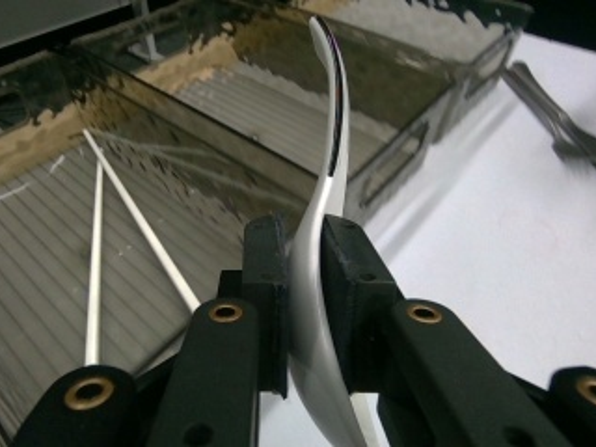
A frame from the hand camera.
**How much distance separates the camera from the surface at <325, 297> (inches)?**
About 3.6 inches

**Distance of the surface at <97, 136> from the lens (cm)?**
About 33.9 centimeters

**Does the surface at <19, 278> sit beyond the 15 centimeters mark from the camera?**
Yes

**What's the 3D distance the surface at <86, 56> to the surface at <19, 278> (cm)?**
About 17.5 centimeters

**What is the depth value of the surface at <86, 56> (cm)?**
About 30.0 centimeters

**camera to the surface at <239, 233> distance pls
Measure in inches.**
About 10.8 inches

